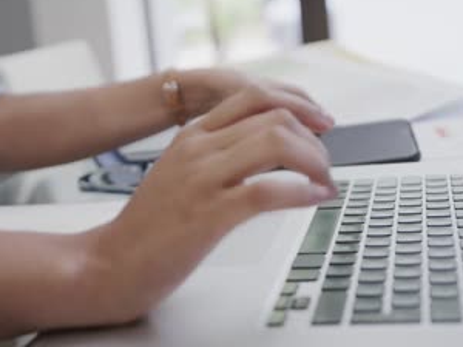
Question: From where this photo was taken, how far away is the black smartphone? A rough figure will do. Reply in plain English.
Answer: I'd estimate 35 in.

Question: At what distance from the camera does the laptop keyboard at (388, 256) appear? A rough figure will do. Reply in plain English.
Answer: Somewhere near 24 in.

Question: Tell me how far into the scene the gold bracelet sits, measured from the camera. A rough figure will do. Reply in plain English.
Answer: Depth: 37 in.

Question: Can you tell if pixel (91, 147) is closer to the camera than the keyboard key at (388, 318)? True or false?
Answer: false

Question: Which is the closer of the two, pixel (39, 110) or pixel (88, 252)? Reply in plain English.
Answer: That's pixel (88, 252).

Question: distance from camera to pixel (249, 107)? A rough figure will do. Reply in plain English.
Answer: 25 in.

Question: What is the true 3D distance from the keyboard key at (388, 318) to the black smartphone at (372, 144)? A rough figure will do. Reply in plain English.
Answer: 14 in

